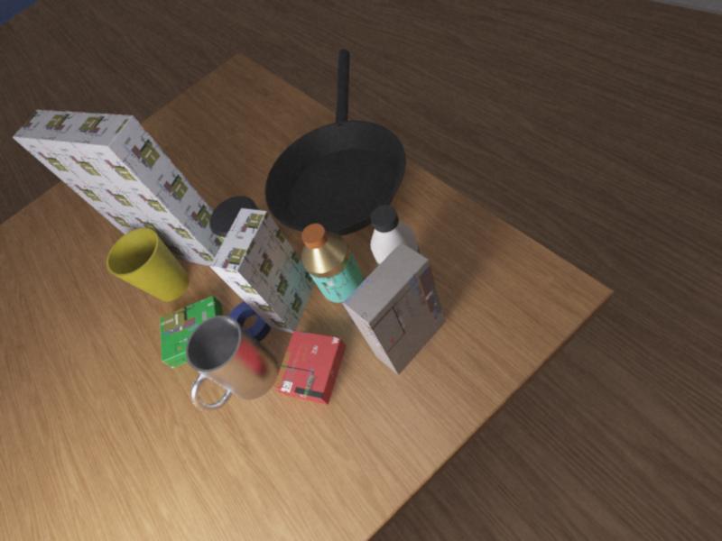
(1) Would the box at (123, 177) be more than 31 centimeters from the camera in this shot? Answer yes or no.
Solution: Yes.
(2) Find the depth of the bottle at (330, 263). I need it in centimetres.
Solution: 60
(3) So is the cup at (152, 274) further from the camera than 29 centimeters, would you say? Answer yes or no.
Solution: Yes.
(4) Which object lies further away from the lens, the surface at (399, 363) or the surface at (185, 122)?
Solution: surface at (185, 122)
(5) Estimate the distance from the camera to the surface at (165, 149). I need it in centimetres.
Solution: 100
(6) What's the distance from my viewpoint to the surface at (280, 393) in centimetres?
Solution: 63
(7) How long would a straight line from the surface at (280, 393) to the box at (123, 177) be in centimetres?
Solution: 35
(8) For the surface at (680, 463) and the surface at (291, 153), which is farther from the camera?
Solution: surface at (680, 463)
